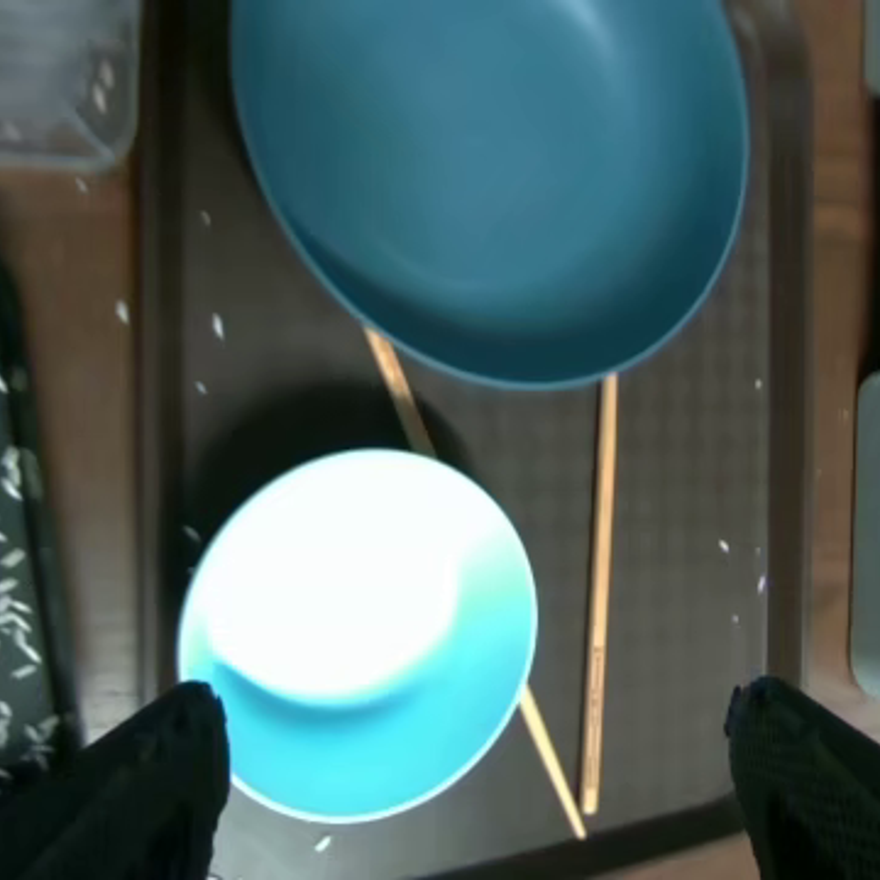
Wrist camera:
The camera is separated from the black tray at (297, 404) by 28.9 cm.
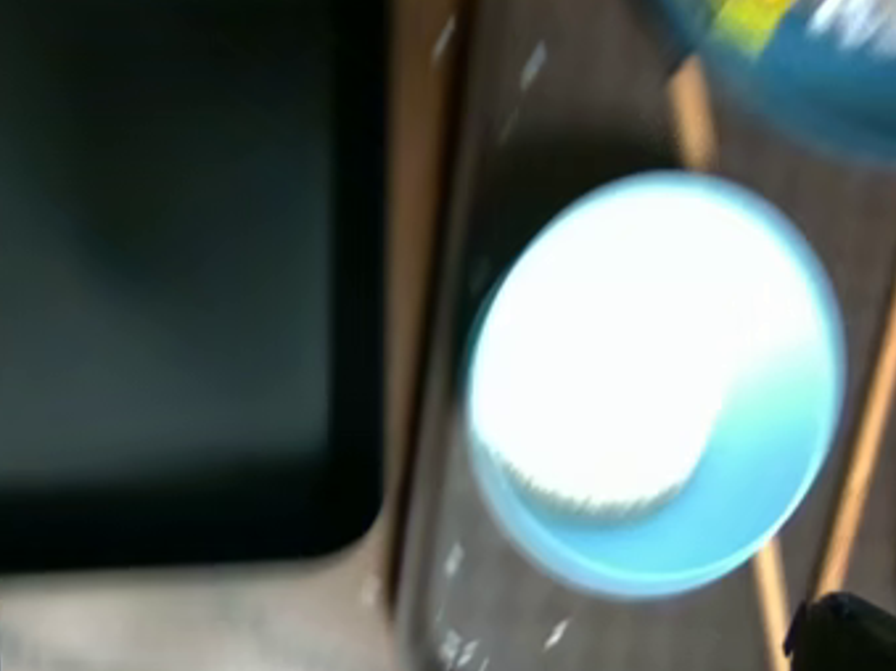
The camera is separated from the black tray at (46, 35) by 24.8 cm.
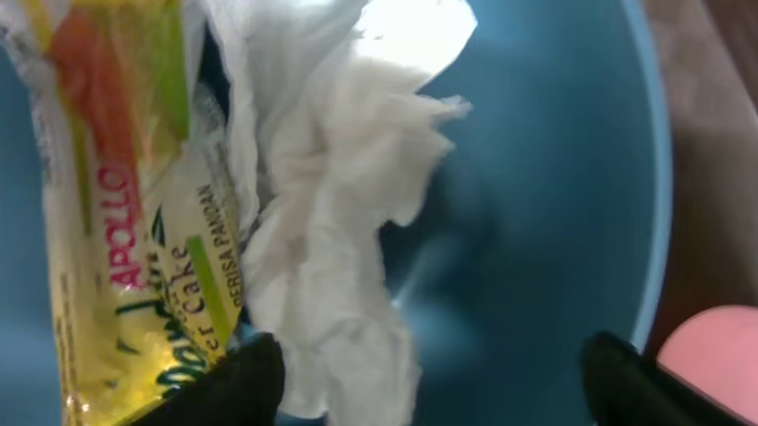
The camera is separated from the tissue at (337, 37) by 9.9 cm.
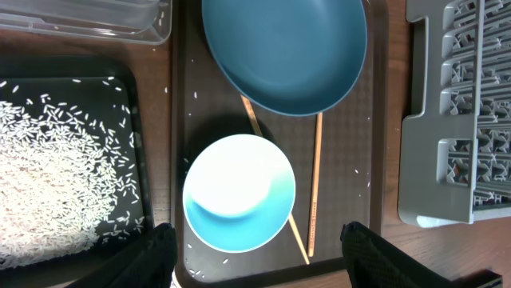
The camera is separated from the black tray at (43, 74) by 23.2 cm.
